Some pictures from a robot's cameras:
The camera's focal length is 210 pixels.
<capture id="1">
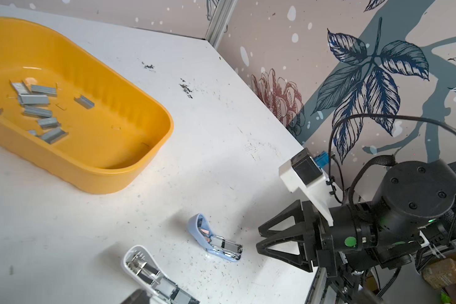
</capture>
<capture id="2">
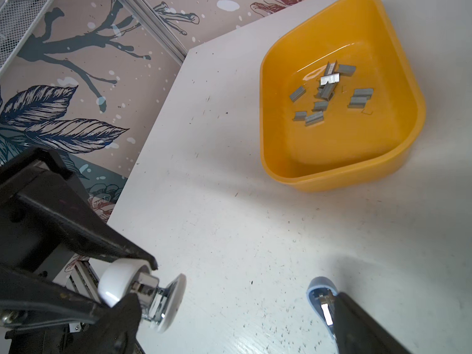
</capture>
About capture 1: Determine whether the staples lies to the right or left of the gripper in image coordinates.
left

